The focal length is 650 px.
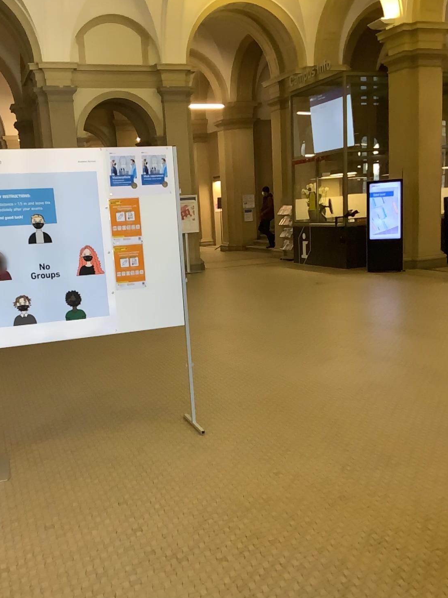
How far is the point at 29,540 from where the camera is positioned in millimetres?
3023

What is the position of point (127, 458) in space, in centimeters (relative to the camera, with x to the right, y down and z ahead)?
(-60, 99, 400)

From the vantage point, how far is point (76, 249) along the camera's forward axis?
4.15 meters

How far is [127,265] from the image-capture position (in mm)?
4291

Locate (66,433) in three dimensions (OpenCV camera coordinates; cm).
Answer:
(-109, 93, 446)

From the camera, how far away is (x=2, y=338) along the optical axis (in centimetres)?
396

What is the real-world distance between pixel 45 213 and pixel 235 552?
2.36 metres

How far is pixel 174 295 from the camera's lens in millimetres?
4423

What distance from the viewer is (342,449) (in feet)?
13.0

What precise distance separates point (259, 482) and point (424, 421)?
142 cm

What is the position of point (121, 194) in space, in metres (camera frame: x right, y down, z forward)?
(-0.66, -0.67, 4.22)

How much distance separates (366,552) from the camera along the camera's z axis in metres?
2.80

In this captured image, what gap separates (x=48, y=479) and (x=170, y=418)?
1132 mm

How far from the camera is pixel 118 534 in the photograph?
3.05m

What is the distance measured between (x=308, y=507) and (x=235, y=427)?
1225 mm

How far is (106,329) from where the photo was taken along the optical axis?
4.22m
